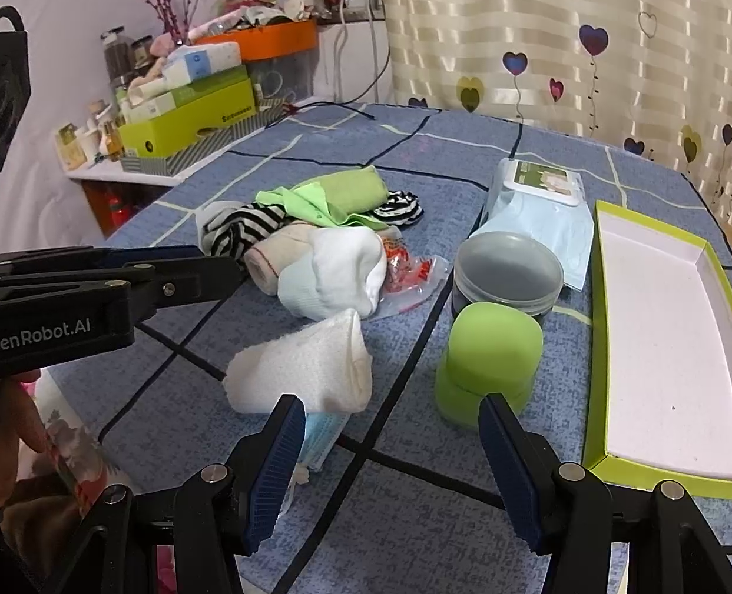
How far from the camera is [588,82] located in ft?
1.719

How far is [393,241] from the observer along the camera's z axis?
0.271 m

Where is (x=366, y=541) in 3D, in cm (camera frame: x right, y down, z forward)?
(-0.2, 12.3, 15.3)

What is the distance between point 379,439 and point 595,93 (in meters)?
0.742

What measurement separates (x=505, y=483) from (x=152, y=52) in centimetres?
123.4

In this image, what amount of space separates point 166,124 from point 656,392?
30.09 inches

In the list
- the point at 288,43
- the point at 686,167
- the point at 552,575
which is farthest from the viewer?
the point at 288,43

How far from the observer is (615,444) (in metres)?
0.169

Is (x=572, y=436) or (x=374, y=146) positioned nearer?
(x=572, y=436)

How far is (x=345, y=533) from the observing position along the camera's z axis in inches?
6.16

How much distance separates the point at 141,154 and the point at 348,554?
721 millimetres

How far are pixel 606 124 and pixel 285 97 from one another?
2.372 feet

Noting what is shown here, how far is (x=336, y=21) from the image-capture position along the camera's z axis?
26.93 inches

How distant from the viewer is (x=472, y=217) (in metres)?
0.345

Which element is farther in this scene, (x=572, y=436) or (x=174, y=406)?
(x=174, y=406)

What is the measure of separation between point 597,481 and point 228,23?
94.4 centimetres

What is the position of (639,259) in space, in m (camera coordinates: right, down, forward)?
(0.275, -0.040, 0.288)

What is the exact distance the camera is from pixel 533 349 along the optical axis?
16.3 cm

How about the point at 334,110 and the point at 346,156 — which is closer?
the point at 346,156

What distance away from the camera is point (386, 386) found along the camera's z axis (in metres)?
0.222

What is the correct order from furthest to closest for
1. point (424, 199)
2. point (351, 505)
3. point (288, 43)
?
1. point (288, 43)
2. point (424, 199)
3. point (351, 505)

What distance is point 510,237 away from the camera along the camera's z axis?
0.748ft

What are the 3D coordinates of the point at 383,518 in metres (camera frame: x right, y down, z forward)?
(0.007, 0.114, 0.162)
